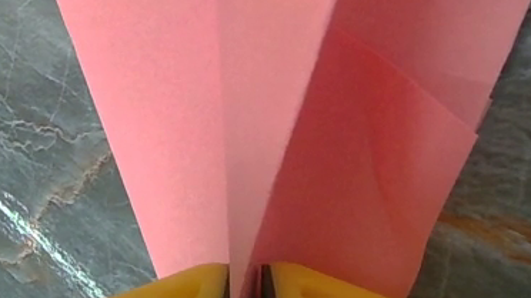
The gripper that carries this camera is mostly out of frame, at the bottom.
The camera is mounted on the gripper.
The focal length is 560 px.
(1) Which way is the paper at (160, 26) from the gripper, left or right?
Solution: left
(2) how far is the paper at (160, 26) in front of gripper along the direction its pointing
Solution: 24 mm
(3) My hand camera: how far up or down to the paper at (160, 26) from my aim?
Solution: up 37 mm
